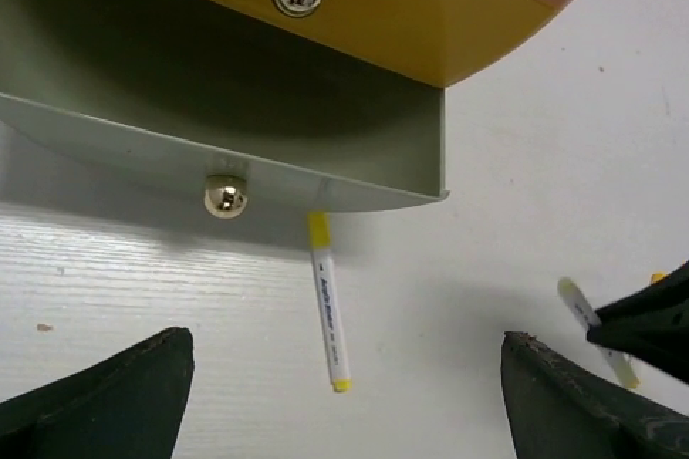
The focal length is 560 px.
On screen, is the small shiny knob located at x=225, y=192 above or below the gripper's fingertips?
Above

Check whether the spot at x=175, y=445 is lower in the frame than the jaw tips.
Yes

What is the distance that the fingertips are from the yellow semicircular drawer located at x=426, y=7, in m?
0.164 m

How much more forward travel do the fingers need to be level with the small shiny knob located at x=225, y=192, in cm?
11.9 cm

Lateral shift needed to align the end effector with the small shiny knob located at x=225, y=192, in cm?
Left by 6.2 cm

